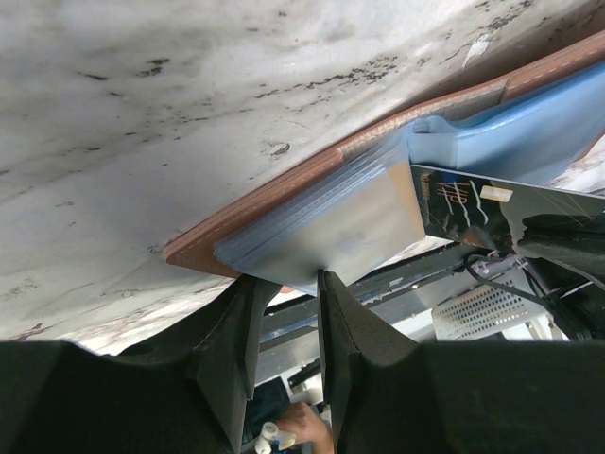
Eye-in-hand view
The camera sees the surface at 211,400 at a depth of 7 cm.
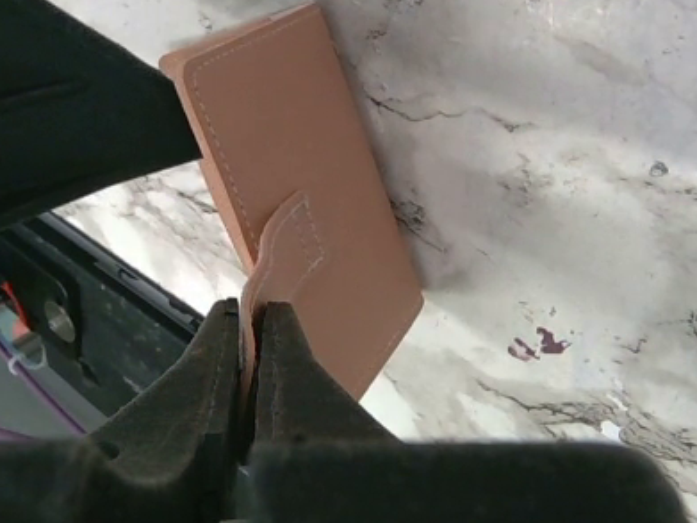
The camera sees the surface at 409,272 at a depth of 24 cm.
